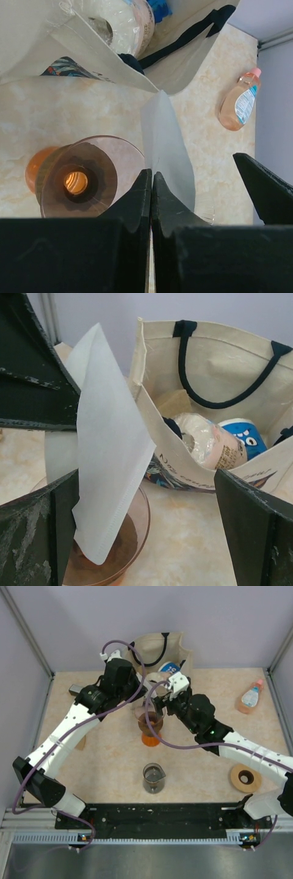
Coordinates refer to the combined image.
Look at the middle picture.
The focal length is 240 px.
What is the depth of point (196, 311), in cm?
47.1
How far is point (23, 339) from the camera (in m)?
0.11
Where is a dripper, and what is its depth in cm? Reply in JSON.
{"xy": [133, 536], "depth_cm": 27.7}
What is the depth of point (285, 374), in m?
0.41
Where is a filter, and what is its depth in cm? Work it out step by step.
Position in the image: (104, 470)
Opposite edges: (46, 467), (144, 423)
Apparent size = √((144 - 46)² + (467 - 423)²) = 107 px
Actual size ≈ 7.0 cm
Depth = focal length × actual size / apparent size = 240 × 7.0 / 107 = 15.7 cm
